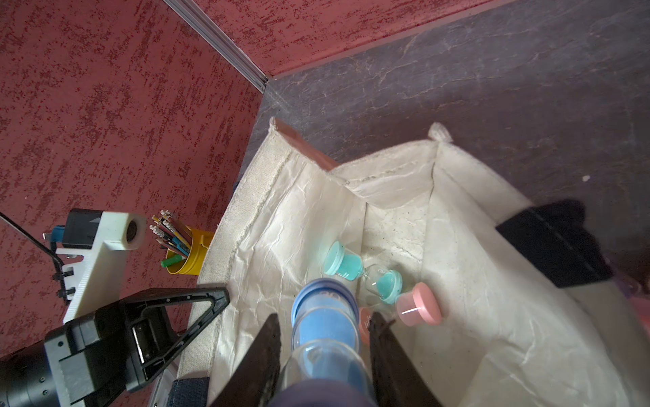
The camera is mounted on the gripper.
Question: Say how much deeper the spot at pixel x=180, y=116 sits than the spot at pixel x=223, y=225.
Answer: about 13.1 inches

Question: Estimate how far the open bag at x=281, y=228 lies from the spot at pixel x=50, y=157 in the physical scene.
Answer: about 19.5 inches

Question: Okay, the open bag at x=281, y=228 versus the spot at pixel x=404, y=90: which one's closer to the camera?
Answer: the open bag at x=281, y=228

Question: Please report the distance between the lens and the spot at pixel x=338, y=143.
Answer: about 18.6 inches

